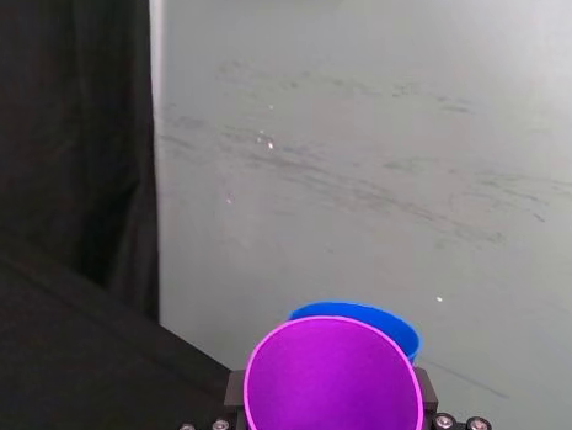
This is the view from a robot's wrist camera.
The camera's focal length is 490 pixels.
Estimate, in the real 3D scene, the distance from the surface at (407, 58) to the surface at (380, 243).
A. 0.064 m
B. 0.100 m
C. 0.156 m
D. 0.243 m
D
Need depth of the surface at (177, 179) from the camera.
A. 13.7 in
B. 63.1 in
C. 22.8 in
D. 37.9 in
D
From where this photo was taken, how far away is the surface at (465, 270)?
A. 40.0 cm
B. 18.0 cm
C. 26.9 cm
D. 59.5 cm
D
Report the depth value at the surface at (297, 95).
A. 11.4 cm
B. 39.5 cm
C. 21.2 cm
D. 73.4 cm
D
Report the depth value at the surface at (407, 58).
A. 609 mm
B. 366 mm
A
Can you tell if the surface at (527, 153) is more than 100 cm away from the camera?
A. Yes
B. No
B
